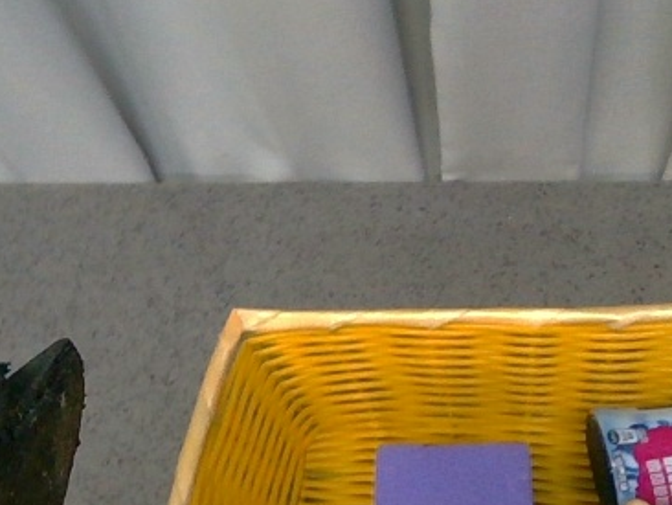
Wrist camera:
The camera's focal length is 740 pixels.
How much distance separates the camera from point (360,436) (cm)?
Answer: 35.5
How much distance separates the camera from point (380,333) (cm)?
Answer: 33.1
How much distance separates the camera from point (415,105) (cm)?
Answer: 40.9
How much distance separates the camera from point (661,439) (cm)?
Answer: 28.0
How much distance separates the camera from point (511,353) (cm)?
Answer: 32.4
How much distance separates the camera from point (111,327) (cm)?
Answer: 43.1
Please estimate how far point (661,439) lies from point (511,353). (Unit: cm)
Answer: 6.9
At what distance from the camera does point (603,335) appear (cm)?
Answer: 31.0
